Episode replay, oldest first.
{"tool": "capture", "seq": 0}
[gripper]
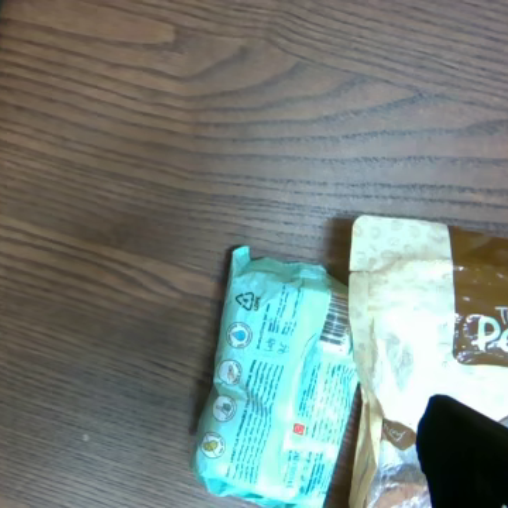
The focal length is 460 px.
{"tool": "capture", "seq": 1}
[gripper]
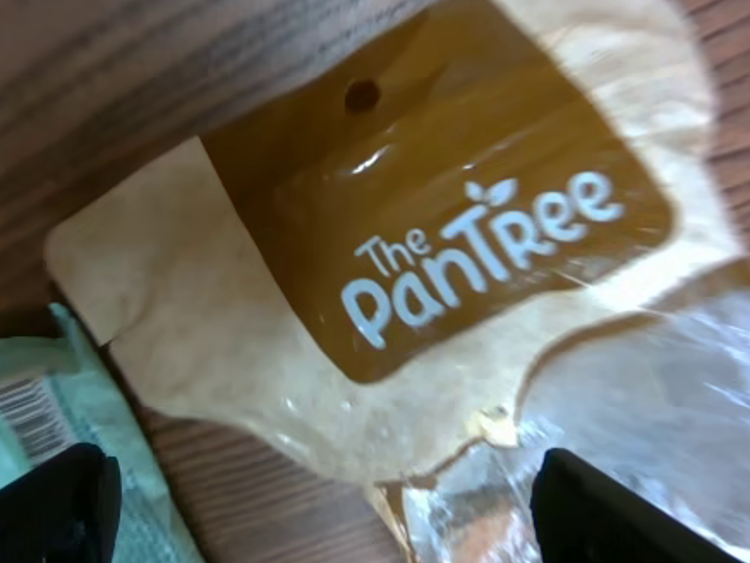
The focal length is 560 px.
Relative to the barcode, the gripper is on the right.
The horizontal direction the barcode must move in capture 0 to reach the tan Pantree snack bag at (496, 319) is right.
